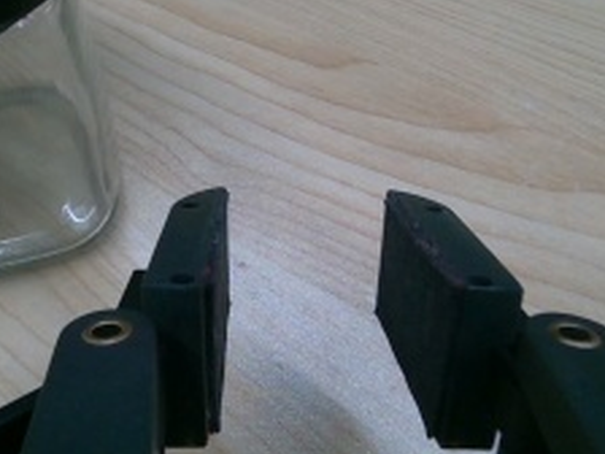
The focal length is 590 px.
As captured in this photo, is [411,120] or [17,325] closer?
[17,325]

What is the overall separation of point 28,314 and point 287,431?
66 millimetres

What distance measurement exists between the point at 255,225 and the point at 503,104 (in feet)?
0.298

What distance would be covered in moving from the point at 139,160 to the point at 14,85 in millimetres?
63

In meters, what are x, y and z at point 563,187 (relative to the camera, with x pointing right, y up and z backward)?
(0.072, 0.011, -0.168)

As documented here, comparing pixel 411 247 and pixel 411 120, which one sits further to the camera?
pixel 411 120

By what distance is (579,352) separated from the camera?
0.068m

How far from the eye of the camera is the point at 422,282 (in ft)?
0.277

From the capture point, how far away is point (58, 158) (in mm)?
123

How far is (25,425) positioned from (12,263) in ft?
0.279

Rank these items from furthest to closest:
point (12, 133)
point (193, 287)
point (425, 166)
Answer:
point (425, 166) → point (12, 133) → point (193, 287)

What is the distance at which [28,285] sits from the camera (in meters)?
0.138

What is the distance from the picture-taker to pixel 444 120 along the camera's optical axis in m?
0.181

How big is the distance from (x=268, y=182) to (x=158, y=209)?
0.102ft

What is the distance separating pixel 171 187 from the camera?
0.522 feet

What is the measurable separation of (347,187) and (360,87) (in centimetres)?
4.3

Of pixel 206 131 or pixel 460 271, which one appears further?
pixel 206 131

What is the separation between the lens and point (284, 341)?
134mm

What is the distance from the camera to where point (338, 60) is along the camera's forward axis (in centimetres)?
19.7

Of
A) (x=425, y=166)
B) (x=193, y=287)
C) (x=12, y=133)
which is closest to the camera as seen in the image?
(x=193, y=287)

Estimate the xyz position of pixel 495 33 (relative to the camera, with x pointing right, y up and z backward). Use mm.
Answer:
(68, 68, -211)

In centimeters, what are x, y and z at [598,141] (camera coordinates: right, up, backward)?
(8.7, 2.5, -18.0)

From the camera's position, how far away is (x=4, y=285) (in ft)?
0.450
